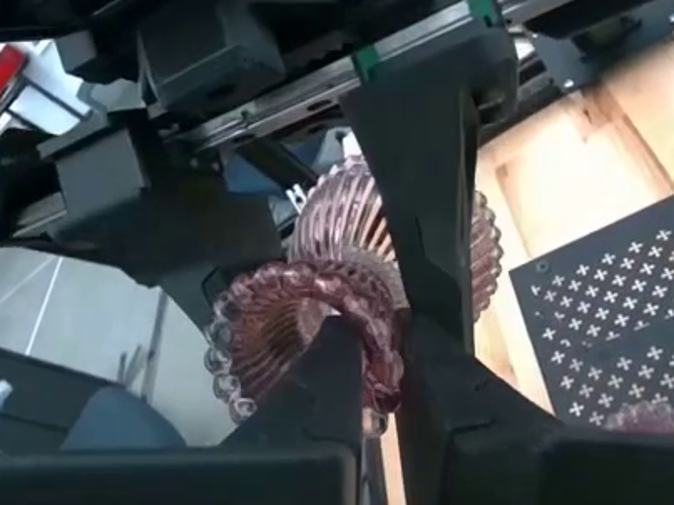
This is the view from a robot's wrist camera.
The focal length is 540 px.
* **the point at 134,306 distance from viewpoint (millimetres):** 3059
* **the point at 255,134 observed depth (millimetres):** 133
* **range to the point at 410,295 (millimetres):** 114
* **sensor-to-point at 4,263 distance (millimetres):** 5252
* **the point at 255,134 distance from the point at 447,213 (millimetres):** 53
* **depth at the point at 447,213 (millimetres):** 109
